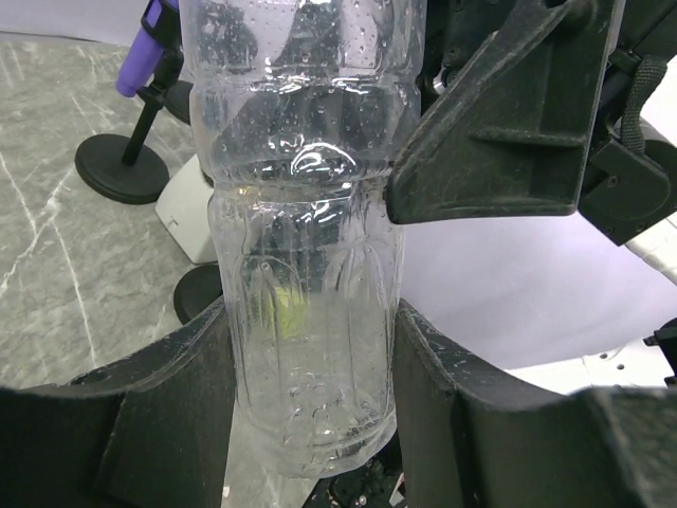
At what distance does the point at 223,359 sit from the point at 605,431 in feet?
0.321

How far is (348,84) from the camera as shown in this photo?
10.7 centimetres

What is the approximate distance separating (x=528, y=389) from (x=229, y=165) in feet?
0.290

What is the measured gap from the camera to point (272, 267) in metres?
0.117

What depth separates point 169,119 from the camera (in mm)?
673

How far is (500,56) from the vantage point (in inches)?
4.33

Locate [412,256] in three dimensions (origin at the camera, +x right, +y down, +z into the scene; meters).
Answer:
(0.133, 0.000, 0.737)

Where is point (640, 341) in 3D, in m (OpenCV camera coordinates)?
(0.288, 0.080, 0.388)

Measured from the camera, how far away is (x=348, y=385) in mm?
133

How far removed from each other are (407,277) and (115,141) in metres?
0.512

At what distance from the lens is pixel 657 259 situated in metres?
0.264

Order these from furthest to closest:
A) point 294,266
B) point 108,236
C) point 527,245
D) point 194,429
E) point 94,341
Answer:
point 527,245 > point 108,236 > point 94,341 > point 294,266 > point 194,429

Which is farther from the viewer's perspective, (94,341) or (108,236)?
(108,236)

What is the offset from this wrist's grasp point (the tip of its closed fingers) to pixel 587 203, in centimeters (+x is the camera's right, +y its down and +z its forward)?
(14.6, -4.7, 8.0)

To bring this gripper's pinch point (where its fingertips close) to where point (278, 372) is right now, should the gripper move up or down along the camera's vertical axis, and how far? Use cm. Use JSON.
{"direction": "down", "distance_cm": 1.8}

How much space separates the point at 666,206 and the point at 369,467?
1.365 ft

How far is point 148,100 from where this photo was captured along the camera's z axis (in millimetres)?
451

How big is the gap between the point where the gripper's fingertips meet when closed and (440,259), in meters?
0.593

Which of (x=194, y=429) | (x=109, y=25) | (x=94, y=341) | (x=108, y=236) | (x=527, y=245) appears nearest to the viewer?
(x=194, y=429)

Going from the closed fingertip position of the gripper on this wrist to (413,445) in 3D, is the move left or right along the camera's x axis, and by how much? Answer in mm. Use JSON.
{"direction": "right", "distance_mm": 25}

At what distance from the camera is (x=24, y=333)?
37.2 centimetres

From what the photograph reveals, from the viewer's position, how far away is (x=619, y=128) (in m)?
0.209

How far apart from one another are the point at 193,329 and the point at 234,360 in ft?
0.086

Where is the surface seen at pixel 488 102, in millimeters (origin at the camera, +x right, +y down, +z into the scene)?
(41, -42, 111)

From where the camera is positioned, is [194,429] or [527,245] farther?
[527,245]

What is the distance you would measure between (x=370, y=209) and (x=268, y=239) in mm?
31

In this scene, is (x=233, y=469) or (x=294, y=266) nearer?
(x=294, y=266)
